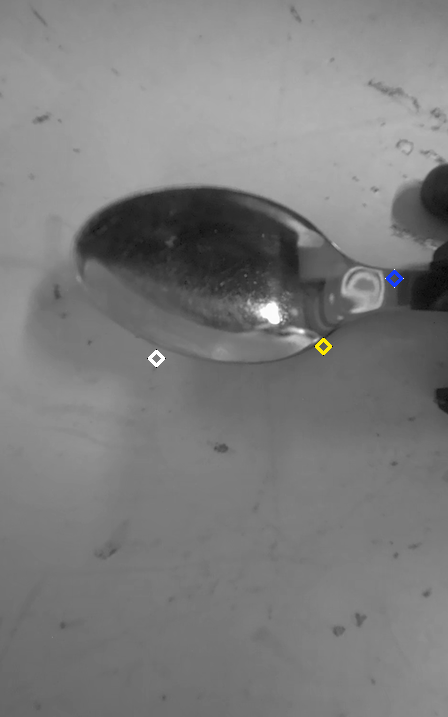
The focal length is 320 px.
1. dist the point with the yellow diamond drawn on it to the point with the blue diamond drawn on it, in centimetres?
My estimate is 2.5cm.
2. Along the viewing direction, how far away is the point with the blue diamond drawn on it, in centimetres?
Close to 8.1cm.
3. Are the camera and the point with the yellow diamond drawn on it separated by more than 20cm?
No.
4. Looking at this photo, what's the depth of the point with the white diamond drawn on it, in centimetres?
Close to 8.9cm.
